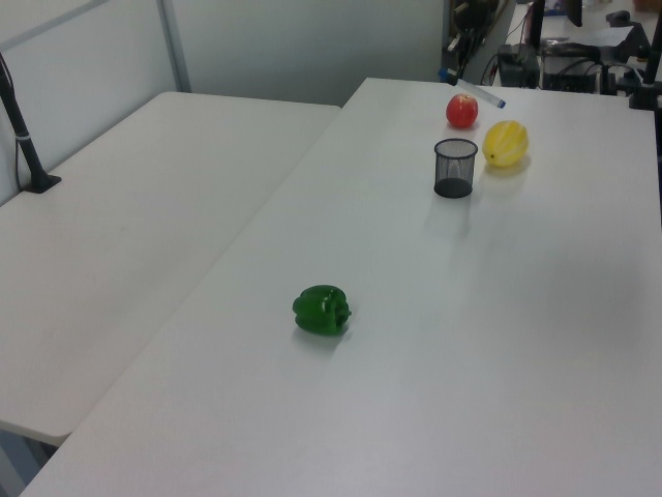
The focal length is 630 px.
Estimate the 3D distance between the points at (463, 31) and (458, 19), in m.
0.02
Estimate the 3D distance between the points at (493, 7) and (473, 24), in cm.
4.2
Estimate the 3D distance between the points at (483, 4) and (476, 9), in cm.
1.5
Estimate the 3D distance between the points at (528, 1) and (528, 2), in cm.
0.3
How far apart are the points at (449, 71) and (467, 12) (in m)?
0.13
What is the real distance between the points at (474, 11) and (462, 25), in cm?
3.1
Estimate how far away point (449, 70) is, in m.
1.18
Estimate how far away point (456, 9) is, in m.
1.09
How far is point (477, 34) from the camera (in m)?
1.14
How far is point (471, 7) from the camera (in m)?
1.06
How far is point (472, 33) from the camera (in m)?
1.12
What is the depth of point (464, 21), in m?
1.08
